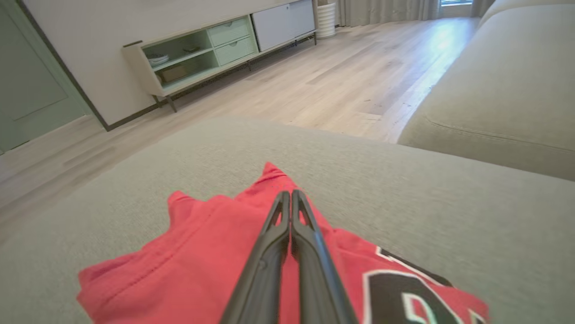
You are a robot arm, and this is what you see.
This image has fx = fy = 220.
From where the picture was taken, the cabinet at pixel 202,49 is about 183 centimeters away.
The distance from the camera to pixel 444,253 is 16 centimeters.
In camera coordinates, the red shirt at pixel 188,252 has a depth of 15 centimeters.
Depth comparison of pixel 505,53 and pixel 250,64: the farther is pixel 250,64.
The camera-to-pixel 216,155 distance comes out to 34 centimeters.
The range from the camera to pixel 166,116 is 173 centimeters.
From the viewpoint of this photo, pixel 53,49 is 138 centimeters away.
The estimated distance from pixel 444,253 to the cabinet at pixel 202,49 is 219 centimeters.
